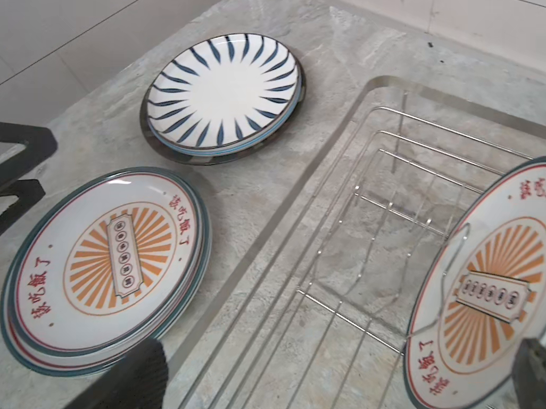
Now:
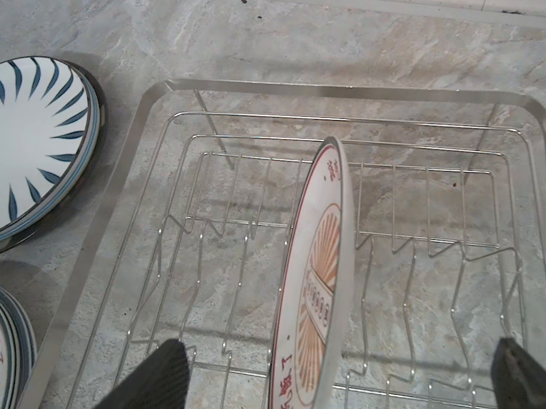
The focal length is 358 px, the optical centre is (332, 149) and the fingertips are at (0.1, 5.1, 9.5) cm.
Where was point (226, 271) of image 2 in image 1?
[370, 253]
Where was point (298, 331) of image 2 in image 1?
[445, 321]
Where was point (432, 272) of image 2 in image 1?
out of view
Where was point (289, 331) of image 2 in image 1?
[432, 320]
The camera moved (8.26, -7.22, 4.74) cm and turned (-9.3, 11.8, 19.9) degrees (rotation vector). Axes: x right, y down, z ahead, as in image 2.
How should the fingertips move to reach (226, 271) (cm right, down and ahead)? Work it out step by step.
In image 1: (370, 253)
Lens distortion: small
Without the rotation = (370, 253) rotated by (9.3, -11.8, -19.9) degrees = (319, 187)
Shift in x = 319 - 226 = 93 px
Pixels from centre = 319 - 332 = -13 px
Depth = (focal length * move right - pixels from centre * move ahead) / shift = (358 * 8.26 - (-13) * 4.74) / 93 = (2957.08 - (-61.62)) / 93 = 3018.7 / 93 = 32.5 cm
Right of the camera: about -9.6 cm
Down from the camera: about 10.2 cm
From the fingertips = (right, down, depth) - fingertips = (-9.6, 10.2, 32.5) - (0.1, 5.1, 9.5) = (-9.7, 5.1, 23.0) cm
Would closing now pinch that exact spot? no
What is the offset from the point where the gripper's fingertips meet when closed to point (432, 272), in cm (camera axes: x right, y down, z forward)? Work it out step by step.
In image 1: out of view, so can't triangulate
Depth by eye: about 31.6 cm
Right of the camera: about 8.8 cm
Down from the camera: about 10.1 cm
From the fingertips = (right, down, depth) - fingertips = (8.8, 10.1, 31.6) - (0.1, 5.1, 9.5) = (8.7, 5.0, 22.1) cm
Would closing now pinch that exact spot? no
